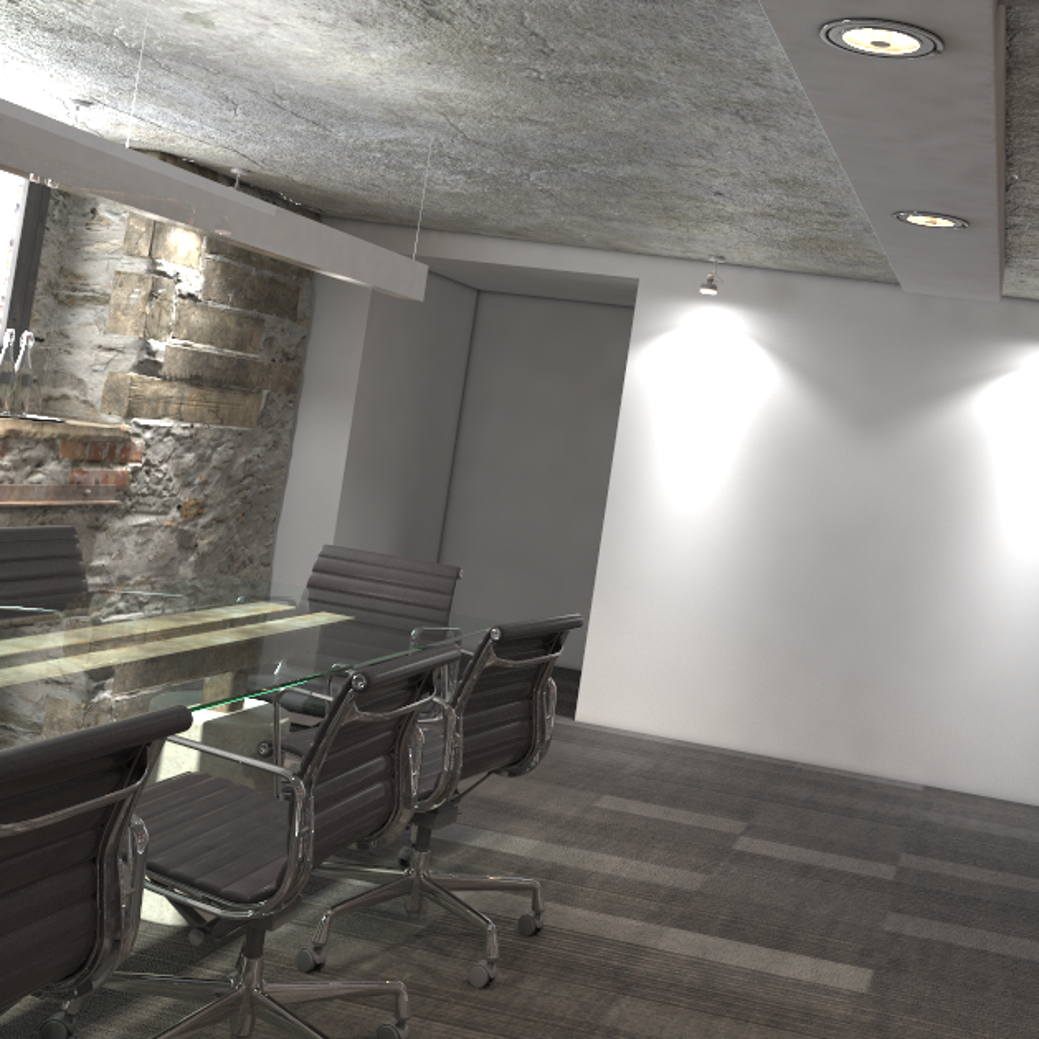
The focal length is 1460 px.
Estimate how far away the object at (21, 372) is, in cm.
513.8
